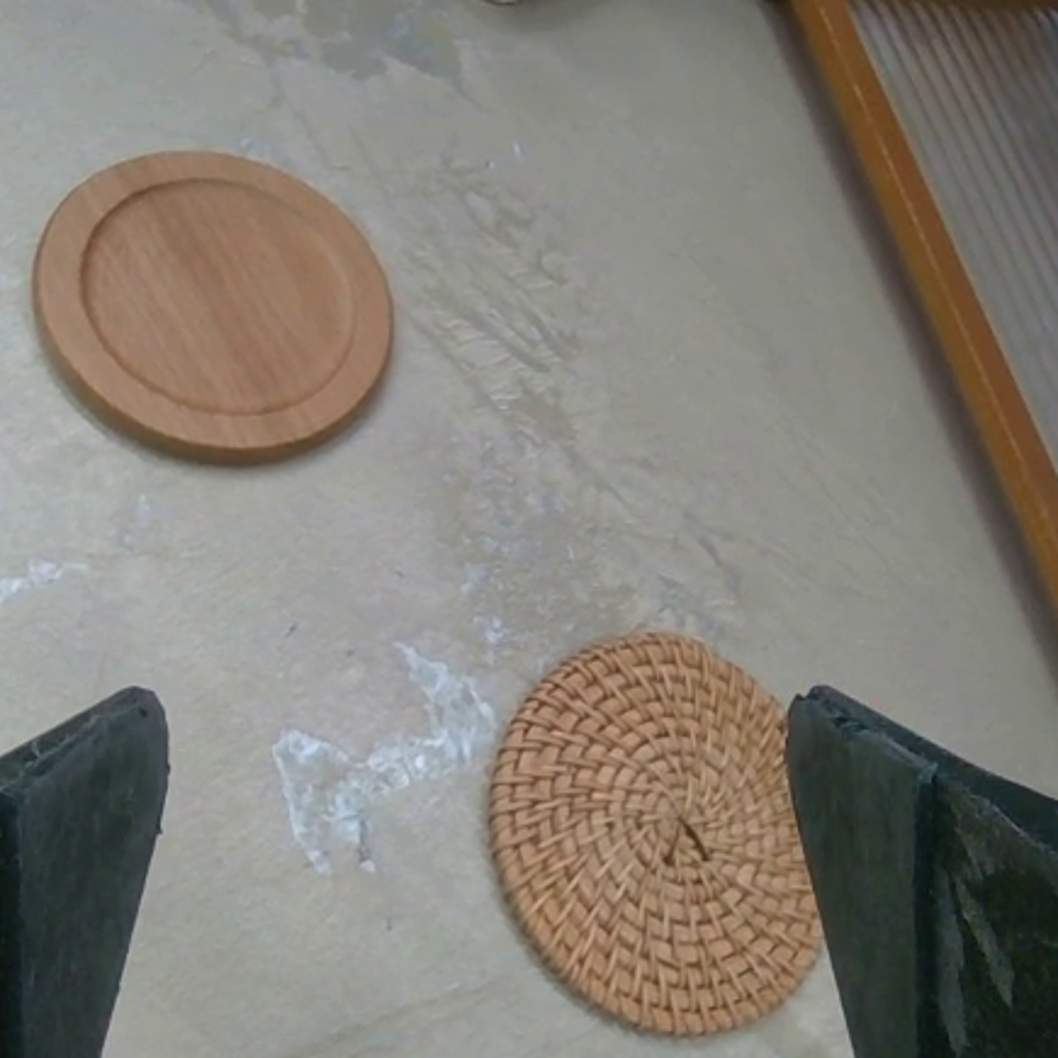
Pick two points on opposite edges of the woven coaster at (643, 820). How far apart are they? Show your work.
Real span ~ 9.8 cm
Edges: (612, 639), (682, 1034)
Apparent span = sqrt((682 - 612)**2 + (1034 - 639)**2) = 401 px
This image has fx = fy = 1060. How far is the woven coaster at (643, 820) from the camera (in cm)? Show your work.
Distance from the camera = focal length * real span / apparent span = 1060 * 9.8 / 401 = 25.9 cm
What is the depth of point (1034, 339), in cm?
37.9
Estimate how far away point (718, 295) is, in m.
0.34
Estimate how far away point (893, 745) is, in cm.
11.5
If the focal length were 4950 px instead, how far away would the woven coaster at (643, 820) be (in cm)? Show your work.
Distance from the camera = focal length * real span / apparent span = 4950 * 9.8 / 401 = 121.0 cm
